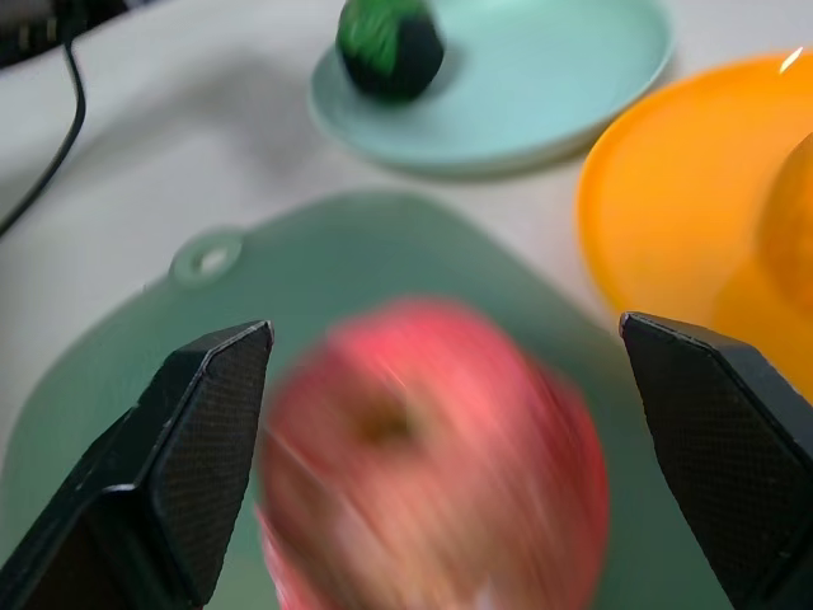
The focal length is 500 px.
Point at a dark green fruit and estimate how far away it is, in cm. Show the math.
Location: (388, 43)
Opposite edges: (339, 51), (443, 51)
Apparent span = 443 - 339 = 104 px
True span ~ 5.8 cm
Distance = focal length * true span / apparent span = 500 * 5.8 / 104 = 27.9 cm
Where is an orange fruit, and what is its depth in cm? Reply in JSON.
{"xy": [795, 210], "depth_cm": 16.6}
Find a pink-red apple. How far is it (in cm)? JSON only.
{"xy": [424, 463], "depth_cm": 10.1}
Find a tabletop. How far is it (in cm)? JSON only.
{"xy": [192, 141], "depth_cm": 32.7}
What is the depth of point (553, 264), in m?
0.205
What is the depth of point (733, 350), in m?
0.072
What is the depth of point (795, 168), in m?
0.178
